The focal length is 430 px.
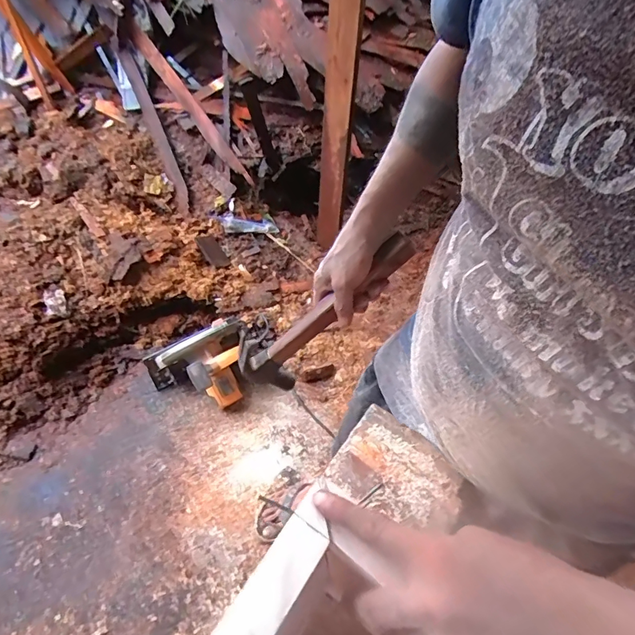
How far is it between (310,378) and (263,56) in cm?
116.7

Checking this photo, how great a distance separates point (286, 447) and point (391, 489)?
0.911 m

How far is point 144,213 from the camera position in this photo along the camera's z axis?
4.842ft

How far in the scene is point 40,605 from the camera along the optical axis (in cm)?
99.8

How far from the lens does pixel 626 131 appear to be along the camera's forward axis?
177mm

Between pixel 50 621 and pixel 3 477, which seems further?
pixel 3 477

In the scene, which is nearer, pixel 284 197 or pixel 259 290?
pixel 259 290

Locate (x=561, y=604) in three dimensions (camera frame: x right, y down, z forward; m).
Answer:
(0.129, 0.152, 0.227)

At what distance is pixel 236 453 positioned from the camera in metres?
1.243

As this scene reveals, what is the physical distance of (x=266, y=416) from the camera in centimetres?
131.9

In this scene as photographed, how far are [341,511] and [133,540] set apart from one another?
1.047 meters

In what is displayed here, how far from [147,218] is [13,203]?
43.6 centimetres

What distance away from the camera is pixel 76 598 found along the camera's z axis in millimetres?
1012

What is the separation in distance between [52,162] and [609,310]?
5.697 ft

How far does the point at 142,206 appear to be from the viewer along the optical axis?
4.860 ft

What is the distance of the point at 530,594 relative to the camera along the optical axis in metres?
0.231

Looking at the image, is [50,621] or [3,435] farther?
[3,435]

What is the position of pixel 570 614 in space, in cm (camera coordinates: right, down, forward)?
(13.2, 15.4, 22.4)

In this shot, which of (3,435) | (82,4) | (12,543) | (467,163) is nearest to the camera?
(467,163)

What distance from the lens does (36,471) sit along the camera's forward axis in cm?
119.3

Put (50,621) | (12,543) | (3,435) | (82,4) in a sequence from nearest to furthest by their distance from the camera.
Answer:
(50,621), (12,543), (3,435), (82,4)

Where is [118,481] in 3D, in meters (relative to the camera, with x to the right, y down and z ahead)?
(-0.549, 0.454, 1.190)

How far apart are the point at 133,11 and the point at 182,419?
149.0 cm
